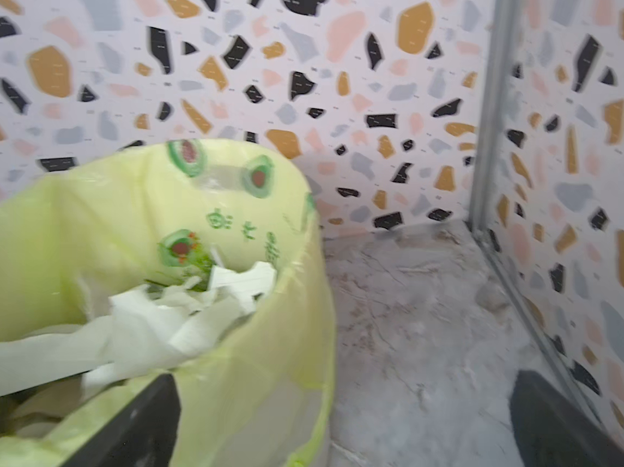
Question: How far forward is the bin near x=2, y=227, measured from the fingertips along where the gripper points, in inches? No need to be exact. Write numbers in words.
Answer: seven inches

